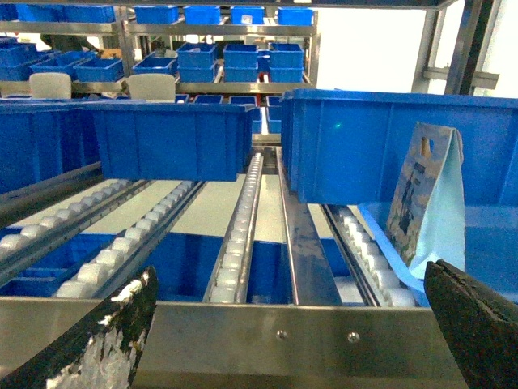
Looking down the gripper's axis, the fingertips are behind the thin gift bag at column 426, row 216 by 19 cm.
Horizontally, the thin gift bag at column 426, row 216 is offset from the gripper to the right.
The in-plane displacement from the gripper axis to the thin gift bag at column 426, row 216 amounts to 15 cm right and 11 cm down.
